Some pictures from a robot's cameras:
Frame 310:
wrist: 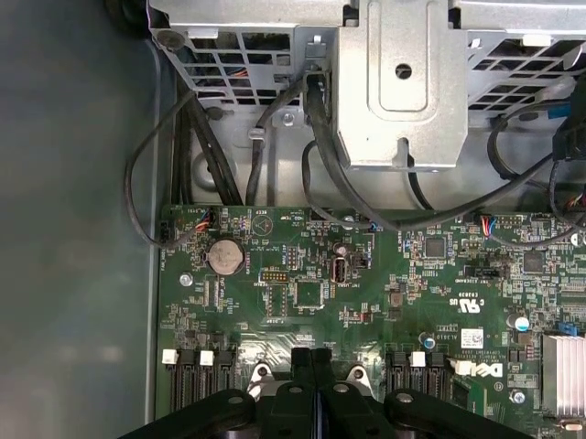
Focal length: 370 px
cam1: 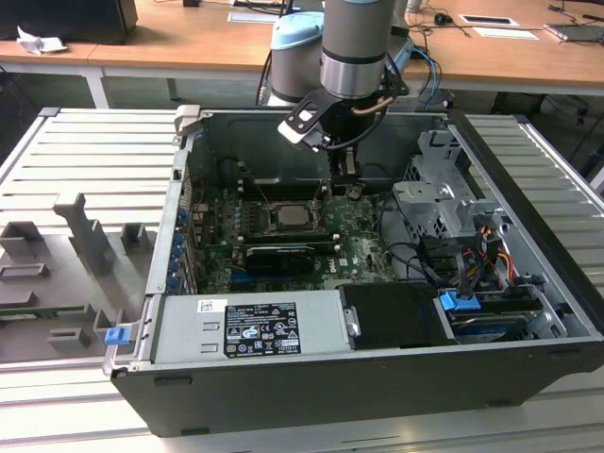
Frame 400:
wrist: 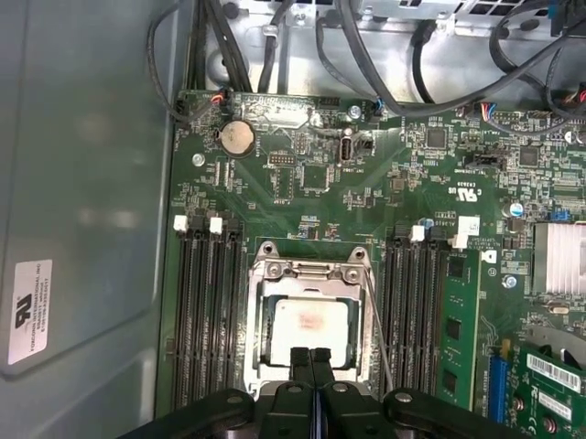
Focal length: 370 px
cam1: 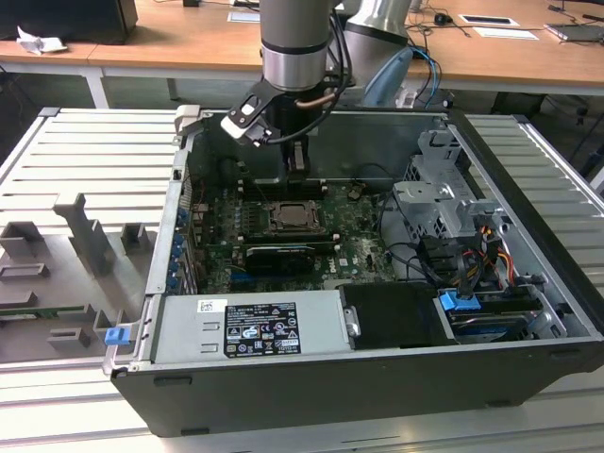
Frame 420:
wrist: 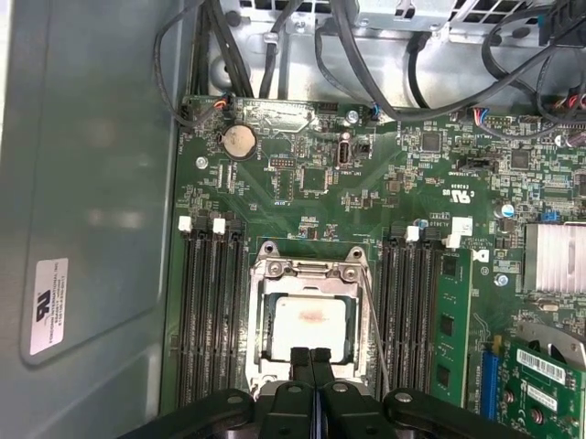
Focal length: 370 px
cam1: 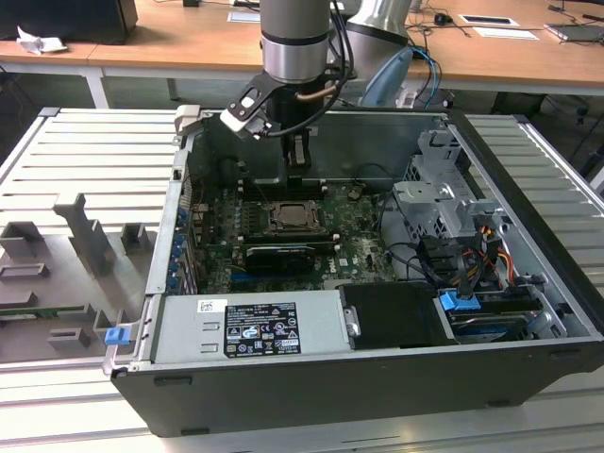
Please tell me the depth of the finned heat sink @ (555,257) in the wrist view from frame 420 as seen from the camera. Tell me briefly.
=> 220 mm or so.
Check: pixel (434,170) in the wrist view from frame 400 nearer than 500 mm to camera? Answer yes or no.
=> yes
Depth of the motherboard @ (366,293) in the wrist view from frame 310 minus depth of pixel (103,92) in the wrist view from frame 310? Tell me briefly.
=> Estimated 62 mm.
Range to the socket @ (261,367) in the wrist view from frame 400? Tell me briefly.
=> I'd say 212 mm.
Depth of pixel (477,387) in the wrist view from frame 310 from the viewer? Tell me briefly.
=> Estimated at 180 mm.
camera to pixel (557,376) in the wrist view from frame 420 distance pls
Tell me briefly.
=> 171 mm, roughly.
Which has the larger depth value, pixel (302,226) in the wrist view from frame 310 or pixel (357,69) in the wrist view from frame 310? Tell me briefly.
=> That's pixel (302,226) in the wrist view from frame 310.
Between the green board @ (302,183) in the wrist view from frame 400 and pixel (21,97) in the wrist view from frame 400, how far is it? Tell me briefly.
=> They're about 149 mm apart.
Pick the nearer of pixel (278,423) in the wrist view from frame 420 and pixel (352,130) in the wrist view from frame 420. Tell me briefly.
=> Should be pixel (278,423) in the wrist view from frame 420.
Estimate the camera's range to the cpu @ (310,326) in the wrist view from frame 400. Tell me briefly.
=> The depth is 212 mm.
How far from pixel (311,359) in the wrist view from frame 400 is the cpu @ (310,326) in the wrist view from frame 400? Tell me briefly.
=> About 67 mm.
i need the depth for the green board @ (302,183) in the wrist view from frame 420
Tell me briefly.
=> 232 mm.
